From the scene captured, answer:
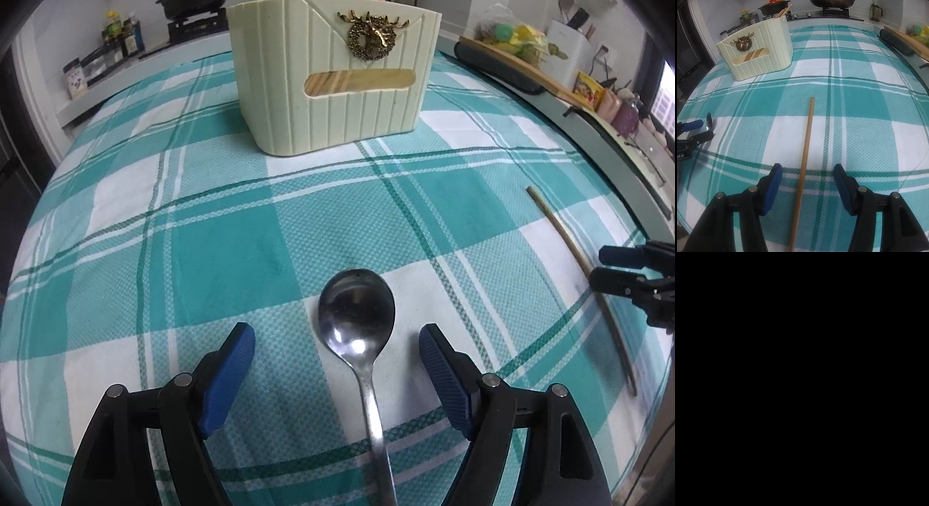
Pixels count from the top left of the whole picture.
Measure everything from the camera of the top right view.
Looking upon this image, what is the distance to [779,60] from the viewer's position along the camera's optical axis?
0.748 feet

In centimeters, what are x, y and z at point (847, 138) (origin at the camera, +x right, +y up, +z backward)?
(5.5, -1.6, -14.0)

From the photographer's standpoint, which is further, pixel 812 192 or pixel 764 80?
pixel 764 80

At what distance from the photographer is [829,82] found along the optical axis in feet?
0.657

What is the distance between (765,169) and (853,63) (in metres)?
0.273

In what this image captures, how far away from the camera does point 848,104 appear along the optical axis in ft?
0.552

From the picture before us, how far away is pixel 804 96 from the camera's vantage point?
0.190 metres

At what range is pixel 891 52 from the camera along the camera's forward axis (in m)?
0.271

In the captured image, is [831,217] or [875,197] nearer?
[875,197]

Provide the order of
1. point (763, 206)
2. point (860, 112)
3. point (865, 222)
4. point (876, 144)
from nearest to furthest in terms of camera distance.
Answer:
point (865, 222)
point (763, 206)
point (876, 144)
point (860, 112)

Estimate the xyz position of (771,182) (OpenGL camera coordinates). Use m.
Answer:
(-0.025, -0.044, -0.084)

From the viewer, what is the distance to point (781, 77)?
9.25 inches

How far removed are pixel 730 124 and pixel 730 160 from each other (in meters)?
0.070

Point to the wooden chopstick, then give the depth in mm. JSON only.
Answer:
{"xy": [807, 133], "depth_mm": 153}

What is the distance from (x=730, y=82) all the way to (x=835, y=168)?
33.7 centimetres

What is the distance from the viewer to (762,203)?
6.3 cm

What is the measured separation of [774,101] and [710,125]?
0.140 metres

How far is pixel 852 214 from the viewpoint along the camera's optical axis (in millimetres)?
59
